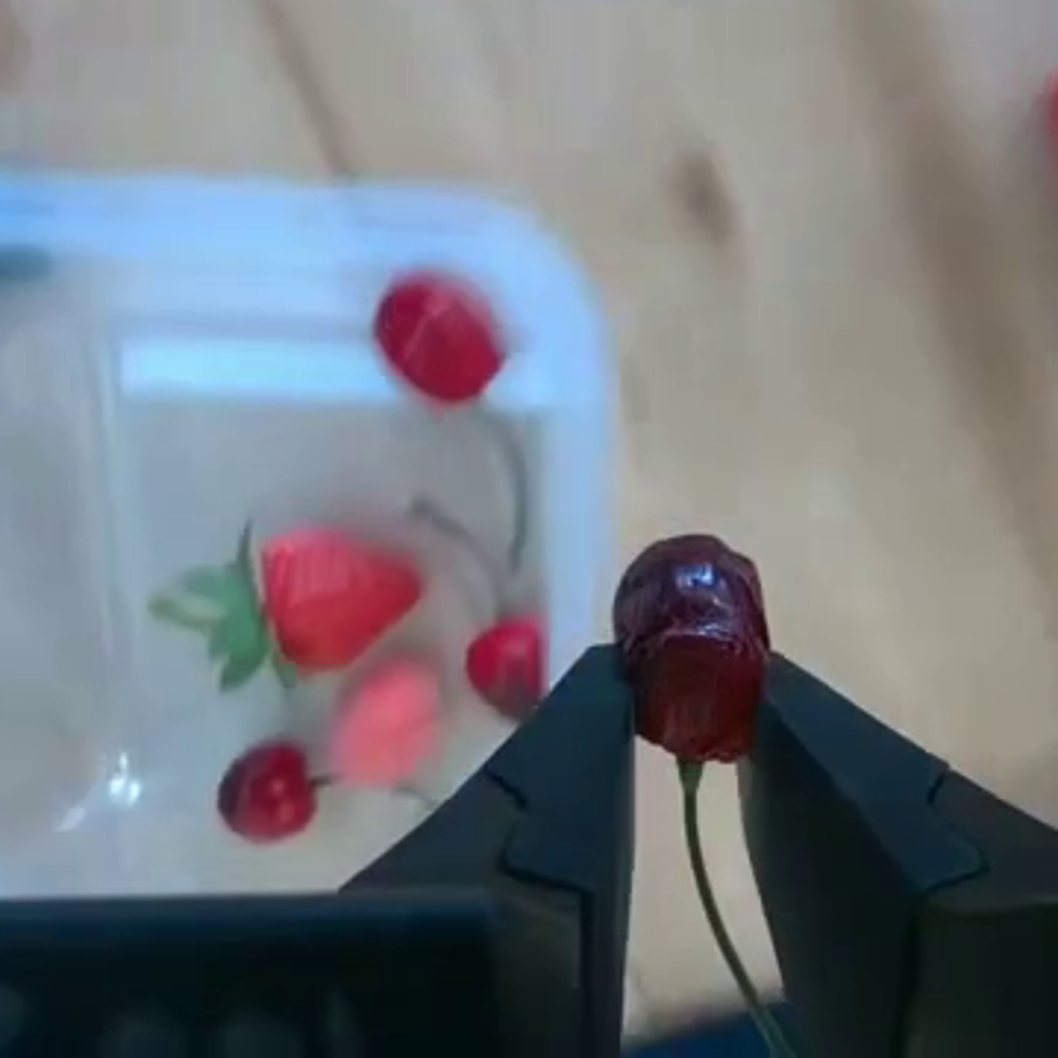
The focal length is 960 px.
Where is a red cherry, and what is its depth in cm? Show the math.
Position in the image: (433, 324)
Endpoints: (392, 286), (490, 384)
Span in pixels = √((490 − 392)² + (384 − 286)²) = 139 px
Physical span ≈ 2.8 cm
Distance from the camera = focal length × physical span ÷ span in pixels = 960 × 2.8 ÷ 139 = 19.3 cm
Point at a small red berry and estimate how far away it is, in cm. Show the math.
Position in the image: (689, 601)
Endpoints: (674, 537), (714, 760)
Span in pixels = √((714 − 674)² + (760 − 537)²) = 227 px
Physical span ≈ 2.5 cm
Distance from the camera = focal length × physical span ÷ span in pixels = 960 × 2.5 ÷ 227 = 10.6 cm
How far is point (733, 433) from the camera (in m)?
0.201
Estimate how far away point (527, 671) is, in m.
0.225
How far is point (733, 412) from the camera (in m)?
0.200
